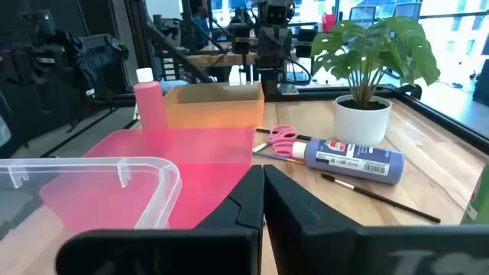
[request] As a diptych made by cutting this image in two, which panel omits the green paint bottle located at (476, 216), right or left?
[reply] left
[request] After releasing the brush located at (330, 178), which way in the camera image should the wrist move to get to the green paint bottle located at (476, 216), left or right?
[reply] right
[request] Stretching a string straight from the camera to each, which of the brush located at (330, 178) or the green paint bottle located at (476, 216) needs less string?
[reply] the green paint bottle
[request] If a second camera were placed far out along the first camera's view direction, facing back at it, which object would it see as more distant, the brush located at (330, 178) or the green paint bottle located at (476, 216)?
[reply] the green paint bottle
